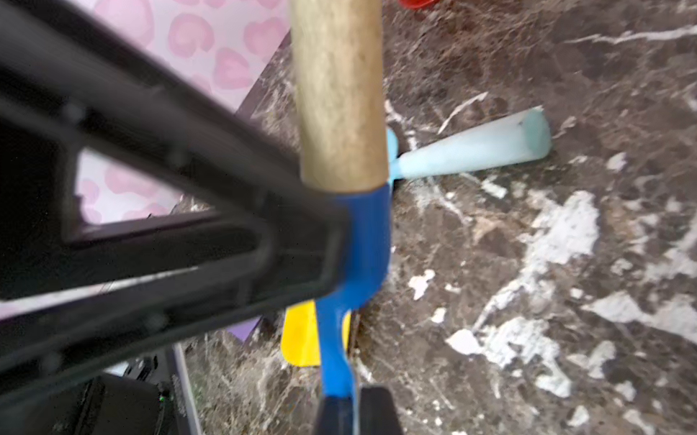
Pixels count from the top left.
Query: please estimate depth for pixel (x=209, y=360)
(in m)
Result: approximately 0.440 m
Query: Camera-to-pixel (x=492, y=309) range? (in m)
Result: approximately 0.265 m
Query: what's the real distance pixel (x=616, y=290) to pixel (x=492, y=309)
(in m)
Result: approximately 0.061 m
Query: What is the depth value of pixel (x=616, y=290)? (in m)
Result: approximately 0.226 m
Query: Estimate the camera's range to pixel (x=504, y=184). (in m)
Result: approximately 0.288 m
